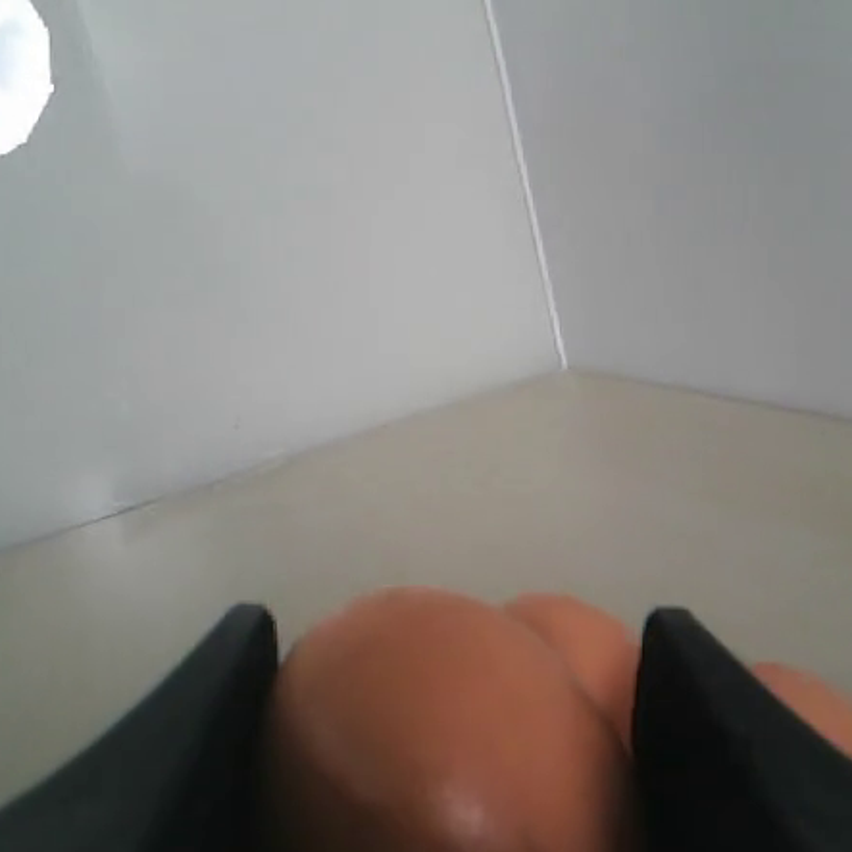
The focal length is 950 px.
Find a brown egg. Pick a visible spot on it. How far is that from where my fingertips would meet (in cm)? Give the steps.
Where the fingertips would meet: at (464, 674), depth ~ 12.0 cm
Brown egg: at (447, 779), depth ~ 8.9 cm
Ahead = object depth - fingertip depth = 8.9 - 12.0 = -3.1 cm
Right of the fingertips ~ -0.1 cm
Down from the fingertips ~ 0.2 cm
Total distance = sqrt(ahead**2 + right**2 + down**2) = sqrt((-3.1)**2 + (-0.1)**2 + 0.2**2) = 3.1 cm
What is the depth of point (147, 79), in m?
0.581
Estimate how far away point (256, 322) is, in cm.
63.4
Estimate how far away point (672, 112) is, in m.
0.515
